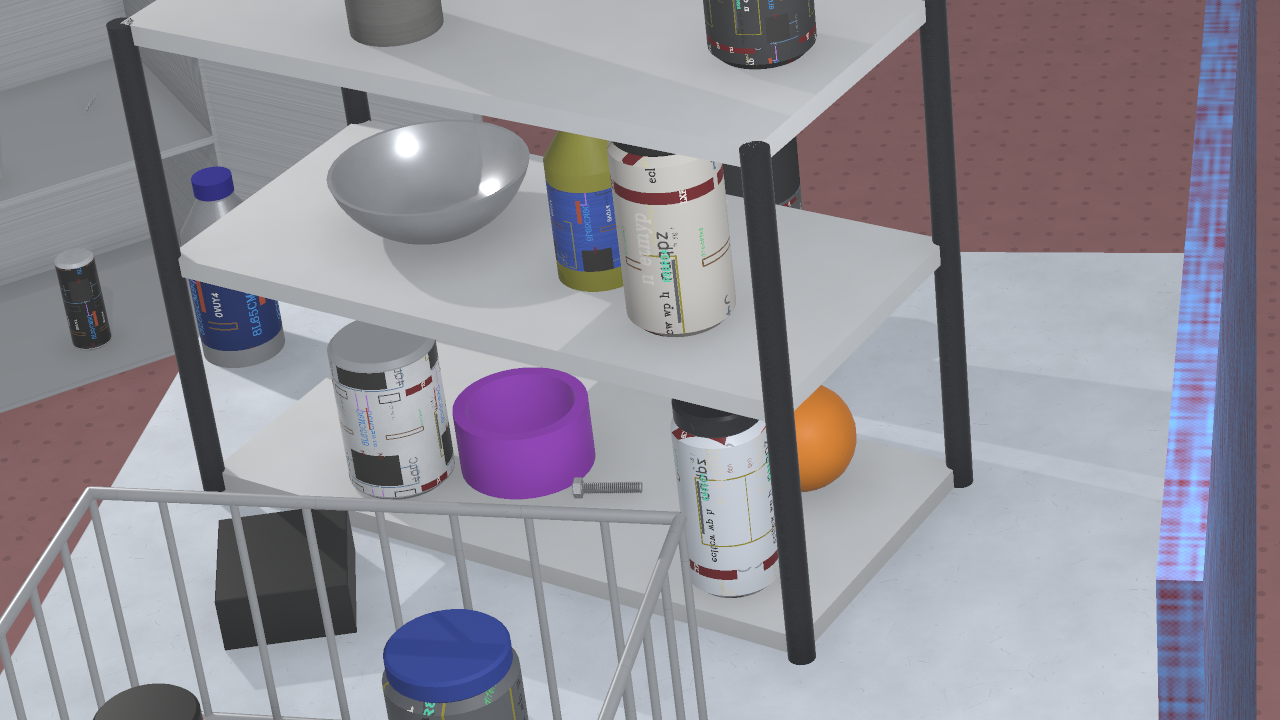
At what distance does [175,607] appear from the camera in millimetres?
2081

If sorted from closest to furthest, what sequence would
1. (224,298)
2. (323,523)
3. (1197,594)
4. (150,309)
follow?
(1197,594)
(323,523)
(224,298)
(150,309)

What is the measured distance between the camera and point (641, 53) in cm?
189.9

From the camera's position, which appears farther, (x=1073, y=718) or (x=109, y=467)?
(x=109, y=467)

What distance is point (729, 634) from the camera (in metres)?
1.990

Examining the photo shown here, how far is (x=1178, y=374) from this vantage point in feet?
4.850

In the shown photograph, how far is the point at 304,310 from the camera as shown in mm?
2407

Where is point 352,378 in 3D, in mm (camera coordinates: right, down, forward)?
(-193, 12, 2090)

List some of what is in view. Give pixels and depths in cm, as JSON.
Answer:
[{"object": "jar", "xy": [453, 669], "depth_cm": 177.9}, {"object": "bolt", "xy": [603, 487], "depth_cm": 211.2}]

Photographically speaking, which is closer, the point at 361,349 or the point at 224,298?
the point at 361,349

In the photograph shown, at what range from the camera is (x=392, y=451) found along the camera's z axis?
2114 mm

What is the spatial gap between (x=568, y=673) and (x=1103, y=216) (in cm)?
242.0

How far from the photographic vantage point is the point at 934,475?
2.098m

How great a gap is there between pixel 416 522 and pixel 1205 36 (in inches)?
25.60

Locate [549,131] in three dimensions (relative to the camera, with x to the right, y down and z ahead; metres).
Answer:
(-0.135, -0.342, 4.655)

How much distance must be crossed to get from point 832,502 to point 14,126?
2.336m

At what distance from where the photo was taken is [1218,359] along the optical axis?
4.924 feet

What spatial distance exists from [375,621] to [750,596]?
249 mm
